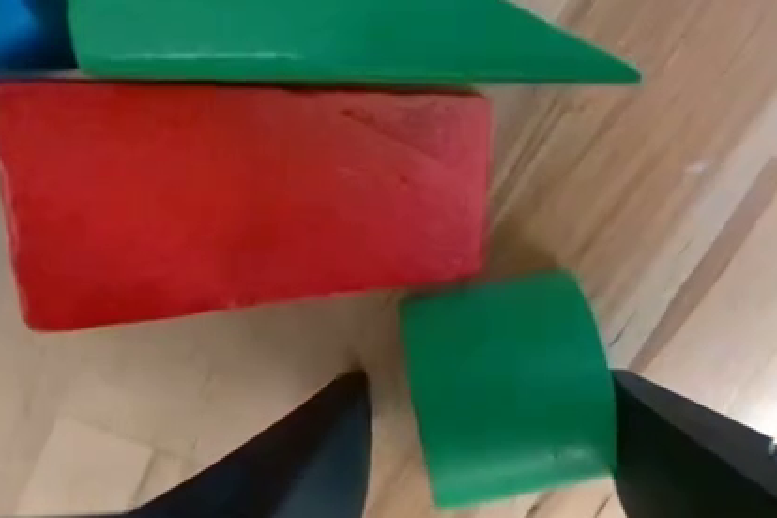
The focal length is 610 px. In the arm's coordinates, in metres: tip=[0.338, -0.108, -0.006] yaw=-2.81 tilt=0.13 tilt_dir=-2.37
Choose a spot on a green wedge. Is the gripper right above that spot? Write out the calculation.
Green wedge: pixel (312, 19)
Where the gripper would land: (495, 393)
Gap right in the picture ≈ -0.027 m
Gap up in the picture ≈ 0.058 m
Picture right, in the arm's axes = (cos(yaw), sin(yaw)) = (cos(-2.81), sin(-2.81)) = (-0.946, -0.326)
Picture up, in the arm's axes = (-sin(yaw), cos(yaw)) = (0.326, -0.946)
Move = gap right * picture right + gap up * picture up = -0.027 * (-0.946, -0.326) + 0.058 * (0.326, -0.946) = (0.044, -0.046) m
New position = tip + move = (0.338, -0.108) + (0.044, -0.046) = (0.382, -0.154) m
Length of the move = sqrt(0.044^2 + (-0.046)^2) = 0.064 m
Lined up (within 0.02 m)? 0.064 >= 0.02, so no
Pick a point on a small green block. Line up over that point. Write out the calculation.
Small green block: pixel (505, 387)
Where the gripper would land: (495, 393)
Gap right in the picture ≈ -0.003 m
Gap up in the picture ≈ 0.010 m
Picture right, in the arm's axes = (cos(yaw), sin(yaw)) = (cos(-2.81), sin(-2.81)) = (-0.946, -0.326)
Picture up, in the arm's axes = (-sin(yaw), cos(yaw)) = (0.326, -0.946)
Move = gap right * picture right + gap up * picture up = -0.003 * (-0.946, -0.326) + 0.010 * (0.326, -0.946) = (0.006, -0.008) m
New position = tip + move = (0.338, -0.108) + (0.006, -0.008) = (0.344, -0.116) m
Length of the move = sqrt(0.006^2 + (-0.008)^2) = 0.010 m
Already lined up (within 0.02 m)? 0.010 < 0.02, so yes
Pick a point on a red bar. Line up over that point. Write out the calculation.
Red bar: pixel (231, 196)
Where the gripper would land: (495, 393)
Gap right in the picture ≈ -0.039 m
Gap up in the picture ≈ 0.039 m
Picture right, in the arm's axes = (cos(yaw), sin(yaw)) = (cos(-2.81), sin(-2.81)) = (-0.946, -0.326)
Picture up, in the arm's axes = (-sin(yaw), cos(yaw)) = (0.326, -0.946)
Move = gap right * picture right + gap up * picture up = -0.039 * (-0.946, -0.326) + 0.039 * (0.326, -0.946) = (0.050, -0.024) m
New position = tip + move = (0.338, -0.108) + (0.050, -0.024) = (0.388, -0.132) m
Length of the move = sqrt(0.050^2 + (-0.024)^2) = 0.055 m
Already lined up (within 0.02 m)? 0.055 >= 0.02, so no
